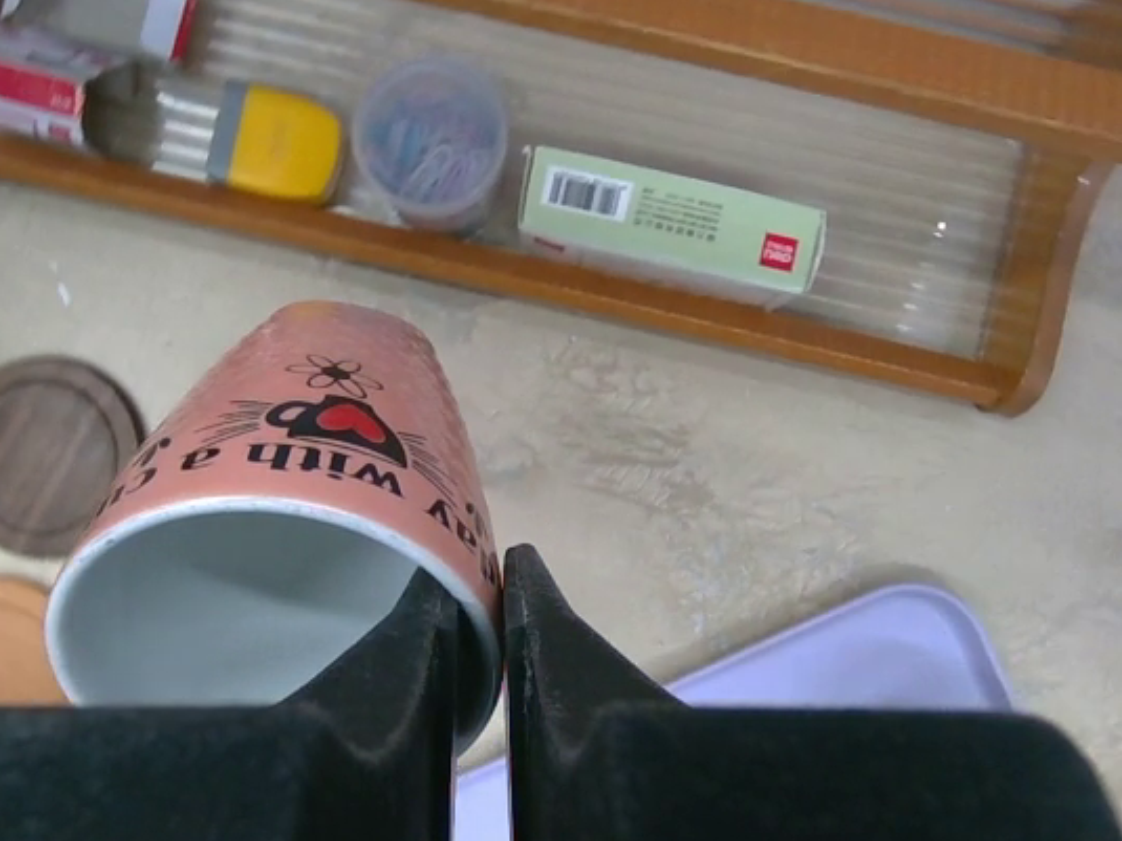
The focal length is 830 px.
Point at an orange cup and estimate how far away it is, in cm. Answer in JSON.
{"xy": [240, 619], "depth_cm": 15.6}
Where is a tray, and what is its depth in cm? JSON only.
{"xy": [907, 647], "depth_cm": 36.0}
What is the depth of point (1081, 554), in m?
0.362
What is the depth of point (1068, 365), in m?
0.363
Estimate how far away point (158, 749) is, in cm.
3.4
